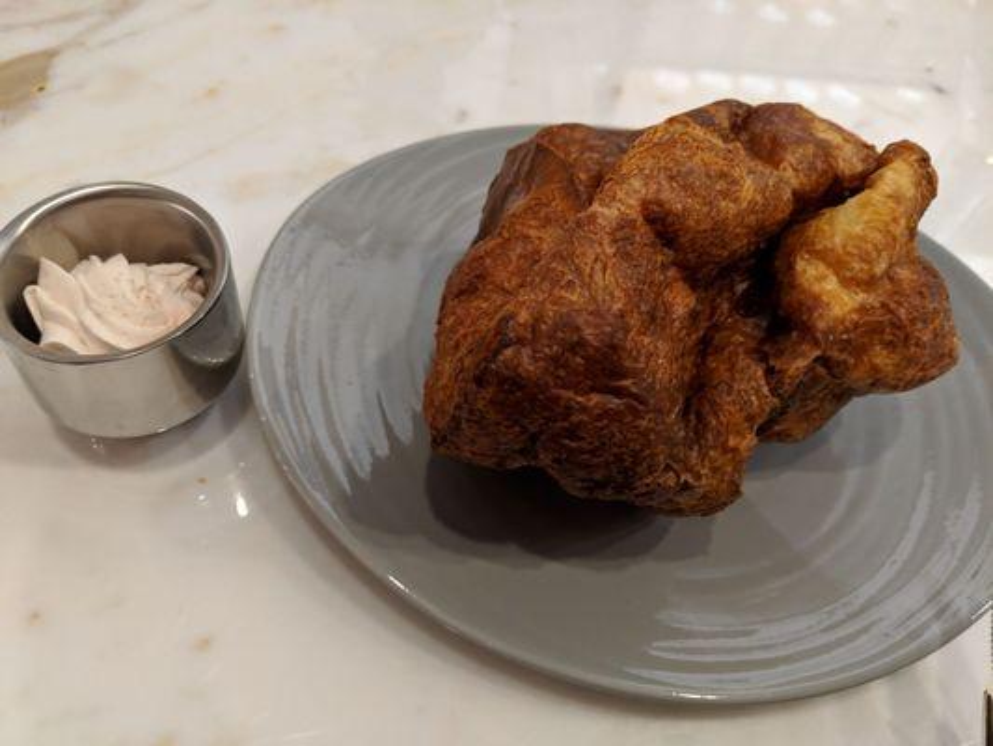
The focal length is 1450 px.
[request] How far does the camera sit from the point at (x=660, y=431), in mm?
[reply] I'd say 349 mm.
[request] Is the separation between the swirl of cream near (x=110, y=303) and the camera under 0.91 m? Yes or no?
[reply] Yes
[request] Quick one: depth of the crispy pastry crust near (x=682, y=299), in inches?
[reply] It's roughly 14 in from the lens.
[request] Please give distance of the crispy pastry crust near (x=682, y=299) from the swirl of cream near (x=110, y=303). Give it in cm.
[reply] About 16 cm.
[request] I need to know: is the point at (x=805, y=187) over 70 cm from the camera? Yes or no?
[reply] No
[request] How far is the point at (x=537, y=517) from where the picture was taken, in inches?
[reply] Maybe 15 in.
